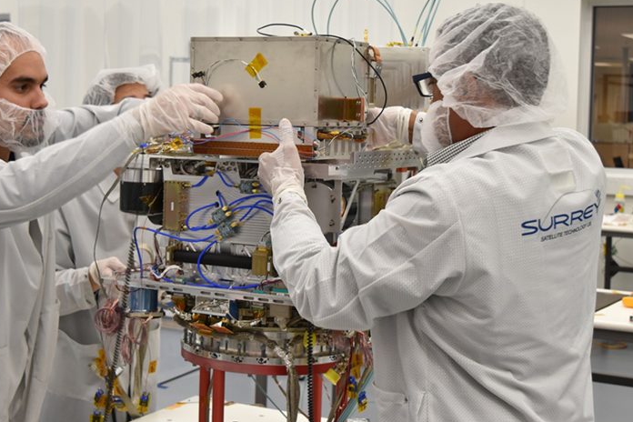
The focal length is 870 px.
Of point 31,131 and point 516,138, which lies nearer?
point 516,138

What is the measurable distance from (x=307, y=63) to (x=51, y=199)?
1.97 feet

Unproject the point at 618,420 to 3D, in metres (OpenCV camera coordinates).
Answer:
(1.48, 1.03, 4.42)

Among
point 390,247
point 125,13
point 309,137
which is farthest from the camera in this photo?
point 125,13

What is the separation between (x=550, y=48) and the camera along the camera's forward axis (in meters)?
1.56

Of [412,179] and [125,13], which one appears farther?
[125,13]

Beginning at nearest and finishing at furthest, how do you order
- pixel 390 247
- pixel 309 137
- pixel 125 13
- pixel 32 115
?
1. pixel 390 247
2. pixel 309 137
3. pixel 32 115
4. pixel 125 13

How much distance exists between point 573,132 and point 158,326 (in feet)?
4.44

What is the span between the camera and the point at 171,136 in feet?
5.99

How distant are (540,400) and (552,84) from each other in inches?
21.4

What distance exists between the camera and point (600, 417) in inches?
175

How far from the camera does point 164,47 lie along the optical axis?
382cm

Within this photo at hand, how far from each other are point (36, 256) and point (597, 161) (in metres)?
1.21

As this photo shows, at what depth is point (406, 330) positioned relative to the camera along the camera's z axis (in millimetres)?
1475

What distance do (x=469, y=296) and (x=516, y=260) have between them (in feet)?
0.31

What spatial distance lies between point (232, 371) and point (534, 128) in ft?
2.32

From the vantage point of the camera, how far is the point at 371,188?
2.07 meters

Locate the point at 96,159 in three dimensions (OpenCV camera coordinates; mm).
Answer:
(-451, -105, 1762)

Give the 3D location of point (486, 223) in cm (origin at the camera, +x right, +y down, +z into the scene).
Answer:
(27, 2, 139)

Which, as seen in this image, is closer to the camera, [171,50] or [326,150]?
[326,150]

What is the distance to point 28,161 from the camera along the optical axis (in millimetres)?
1770

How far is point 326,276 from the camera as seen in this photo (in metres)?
1.45

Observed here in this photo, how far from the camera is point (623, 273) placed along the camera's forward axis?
6.29 meters
